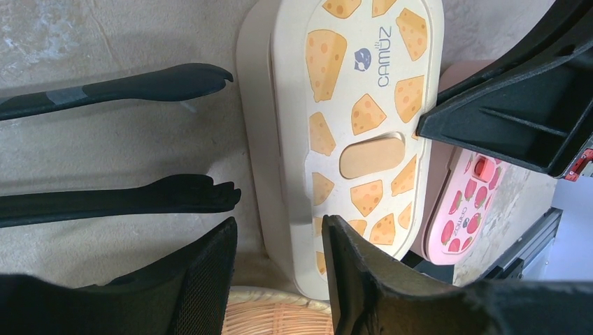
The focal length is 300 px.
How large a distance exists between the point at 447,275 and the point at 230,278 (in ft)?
1.063

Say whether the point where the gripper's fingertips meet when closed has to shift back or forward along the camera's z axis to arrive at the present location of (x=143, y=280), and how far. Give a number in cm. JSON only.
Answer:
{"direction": "back", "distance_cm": 7.8}

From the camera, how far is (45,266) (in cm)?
13.9

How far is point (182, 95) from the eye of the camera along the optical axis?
11.7 cm

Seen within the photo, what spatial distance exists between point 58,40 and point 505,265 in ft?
2.304

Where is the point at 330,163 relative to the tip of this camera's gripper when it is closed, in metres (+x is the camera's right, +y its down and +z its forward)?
(0.023, -0.028, 0.005)

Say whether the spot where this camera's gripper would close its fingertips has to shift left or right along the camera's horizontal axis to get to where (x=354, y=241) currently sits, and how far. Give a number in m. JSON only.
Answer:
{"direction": "right", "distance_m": 0.027}

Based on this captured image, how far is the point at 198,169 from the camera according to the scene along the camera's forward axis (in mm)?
169

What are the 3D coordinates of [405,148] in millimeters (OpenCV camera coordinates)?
(62, -13, 177)

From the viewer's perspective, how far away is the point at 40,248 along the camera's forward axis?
13.6cm

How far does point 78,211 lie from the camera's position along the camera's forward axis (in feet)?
0.381

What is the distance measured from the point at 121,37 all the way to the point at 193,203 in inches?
3.16

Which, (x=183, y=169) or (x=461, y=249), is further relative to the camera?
(x=461, y=249)

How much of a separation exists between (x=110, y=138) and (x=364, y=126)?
0.124 m

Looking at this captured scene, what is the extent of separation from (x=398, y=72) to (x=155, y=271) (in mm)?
139

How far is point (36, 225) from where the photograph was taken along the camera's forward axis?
13.3 centimetres

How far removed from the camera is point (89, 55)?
0.127 meters

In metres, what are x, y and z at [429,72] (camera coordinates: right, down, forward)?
(0.071, -0.054, 0.164)

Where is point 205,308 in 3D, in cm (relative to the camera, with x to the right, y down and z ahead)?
(-2.8, 4.1, 8.9)

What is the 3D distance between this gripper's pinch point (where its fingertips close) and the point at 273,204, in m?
0.021

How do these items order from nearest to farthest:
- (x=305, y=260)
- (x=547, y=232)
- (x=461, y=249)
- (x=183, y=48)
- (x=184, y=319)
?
(x=184, y=319) → (x=183, y=48) → (x=305, y=260) → (x=461, y=249) → (x=547, y=232)

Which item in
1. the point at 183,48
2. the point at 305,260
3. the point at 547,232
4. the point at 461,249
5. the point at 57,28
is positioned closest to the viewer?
the point at 57,28

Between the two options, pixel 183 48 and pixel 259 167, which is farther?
pixel 259 167

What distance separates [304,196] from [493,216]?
0.426 m

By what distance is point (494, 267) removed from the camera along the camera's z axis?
536 millimetres

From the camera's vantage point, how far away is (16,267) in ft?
0.437

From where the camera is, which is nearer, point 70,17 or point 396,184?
point 70,17
